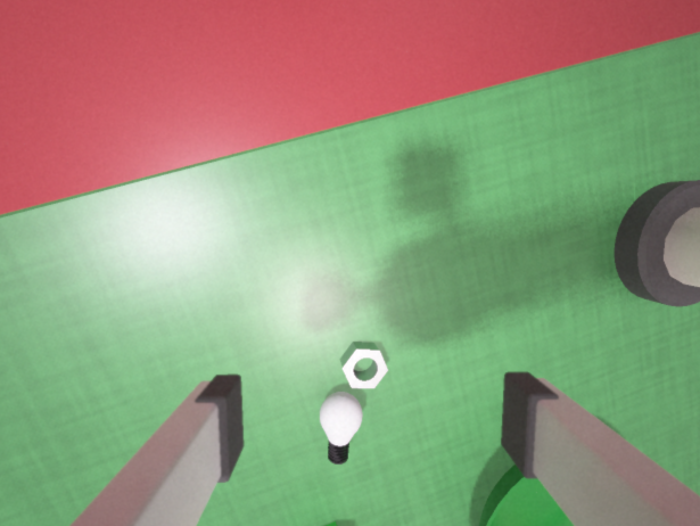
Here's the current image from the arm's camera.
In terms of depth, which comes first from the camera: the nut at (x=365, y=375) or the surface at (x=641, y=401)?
nut at (x=365, y=375)

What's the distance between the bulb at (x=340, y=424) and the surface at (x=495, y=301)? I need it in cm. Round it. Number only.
13

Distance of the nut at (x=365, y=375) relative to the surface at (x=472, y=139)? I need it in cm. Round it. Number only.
17

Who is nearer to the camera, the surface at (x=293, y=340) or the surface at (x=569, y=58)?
surface at (x=293, y=340)

